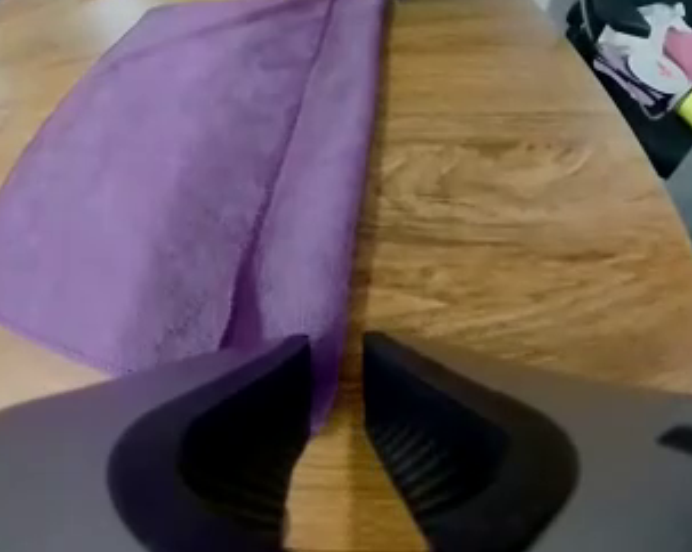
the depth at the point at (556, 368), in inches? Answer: The point at (556, 368) sits about 4.6 inches away.
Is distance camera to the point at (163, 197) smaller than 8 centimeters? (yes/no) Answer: No
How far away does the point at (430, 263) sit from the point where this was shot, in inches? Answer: It's about 5.3 inches away.
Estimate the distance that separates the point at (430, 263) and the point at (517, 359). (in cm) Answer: The distance is about 4.7 centimeters.
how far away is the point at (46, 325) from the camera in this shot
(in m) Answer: About 0.132 meters.
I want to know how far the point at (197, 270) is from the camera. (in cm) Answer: It's about 13.8 centimeters away.
